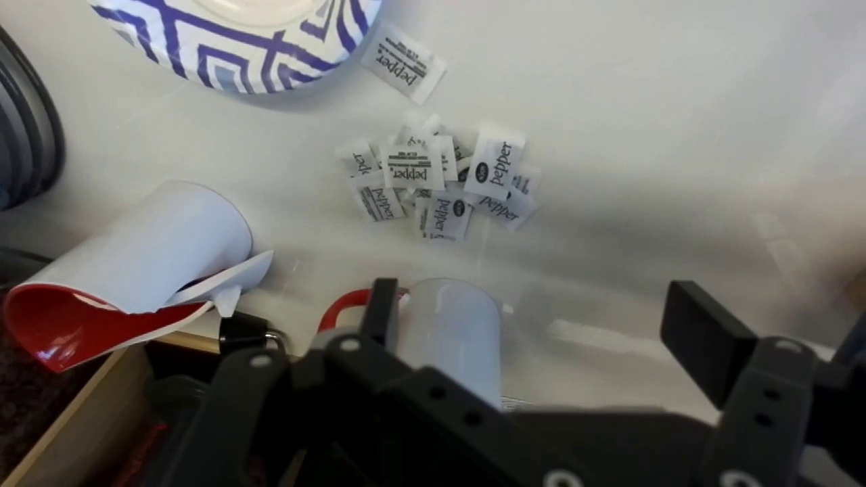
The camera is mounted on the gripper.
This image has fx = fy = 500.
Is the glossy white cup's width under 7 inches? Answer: yes
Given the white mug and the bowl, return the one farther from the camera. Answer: The white mug, by depth.
